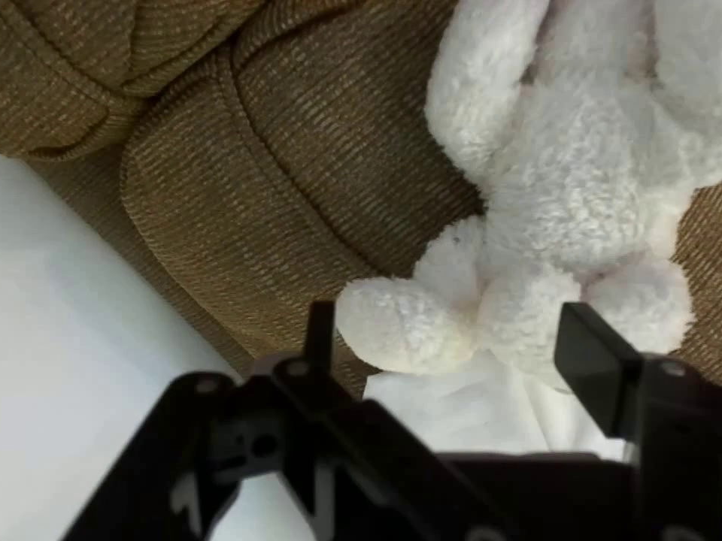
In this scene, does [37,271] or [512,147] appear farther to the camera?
[37,271]

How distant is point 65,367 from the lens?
0.340 meters

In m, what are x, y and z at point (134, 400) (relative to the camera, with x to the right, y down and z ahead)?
(-0.152, 0.087, 0.365)

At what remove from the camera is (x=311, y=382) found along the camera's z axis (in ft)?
0.380

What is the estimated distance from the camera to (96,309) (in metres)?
0.356

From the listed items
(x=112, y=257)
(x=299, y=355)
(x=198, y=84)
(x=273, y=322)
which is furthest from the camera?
(x=112, y=257)

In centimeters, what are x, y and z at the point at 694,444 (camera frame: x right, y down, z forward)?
(5.4, 2.8, 9.1)

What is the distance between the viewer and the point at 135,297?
0.373 m

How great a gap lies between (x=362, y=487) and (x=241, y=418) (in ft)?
0.117

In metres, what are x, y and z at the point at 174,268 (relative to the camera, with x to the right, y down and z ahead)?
(-0.102, -0.001, 0.298)

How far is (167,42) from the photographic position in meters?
0.210

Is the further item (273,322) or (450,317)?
(273,322)

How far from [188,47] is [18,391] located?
235 mm

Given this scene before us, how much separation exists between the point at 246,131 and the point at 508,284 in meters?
0.127

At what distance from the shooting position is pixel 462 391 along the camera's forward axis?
0.917 feet

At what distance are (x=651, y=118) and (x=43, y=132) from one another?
0.248 meters

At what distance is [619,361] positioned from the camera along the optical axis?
131mm

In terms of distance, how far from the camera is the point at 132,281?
37.4 centimetres

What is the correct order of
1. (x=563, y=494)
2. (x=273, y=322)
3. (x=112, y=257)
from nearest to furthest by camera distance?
(x=563, y=494), (x=273, y=322), (x=112, y=257)

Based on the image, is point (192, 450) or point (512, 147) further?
point (512, 147)

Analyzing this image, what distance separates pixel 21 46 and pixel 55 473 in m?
0.250

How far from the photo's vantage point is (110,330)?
359 mm

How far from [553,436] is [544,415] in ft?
0.036
